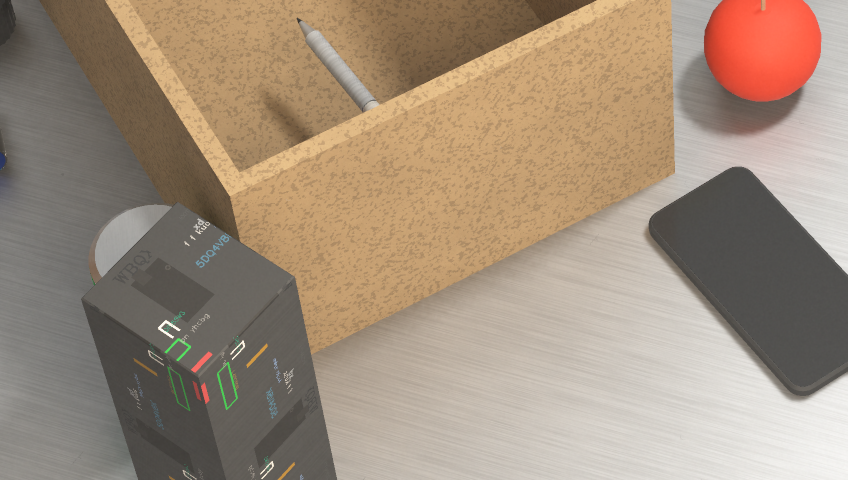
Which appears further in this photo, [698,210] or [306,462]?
[698,210]

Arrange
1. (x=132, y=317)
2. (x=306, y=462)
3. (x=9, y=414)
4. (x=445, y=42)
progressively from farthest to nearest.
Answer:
(x=445, y=42), (x=9, y=414), (x=306, y=462), (x=132, y=317)

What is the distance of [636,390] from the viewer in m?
1.637

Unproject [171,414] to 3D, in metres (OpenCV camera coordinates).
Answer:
(-0.124, 0.086, 1.475)

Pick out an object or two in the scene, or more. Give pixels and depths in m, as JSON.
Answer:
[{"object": "pen", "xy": [338, 68], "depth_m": 1.711}]

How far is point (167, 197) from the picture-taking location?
5.628 ft

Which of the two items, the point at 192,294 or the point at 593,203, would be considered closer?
the point at 192,294

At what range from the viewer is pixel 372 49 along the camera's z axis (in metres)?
1.783

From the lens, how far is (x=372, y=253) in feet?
5.329

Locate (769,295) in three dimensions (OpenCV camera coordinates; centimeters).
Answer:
(19.0, 3.1, 165.5)

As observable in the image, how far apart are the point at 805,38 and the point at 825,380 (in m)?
0.205

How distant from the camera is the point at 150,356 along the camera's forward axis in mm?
1436

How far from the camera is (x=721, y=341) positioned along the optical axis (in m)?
1.650

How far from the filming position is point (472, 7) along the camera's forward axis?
1795 mm

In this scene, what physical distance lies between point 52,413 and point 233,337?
26.7 centimetres

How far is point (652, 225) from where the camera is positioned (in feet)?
5.539

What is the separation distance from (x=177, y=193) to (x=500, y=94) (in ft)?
0.688

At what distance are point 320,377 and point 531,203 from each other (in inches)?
5.95
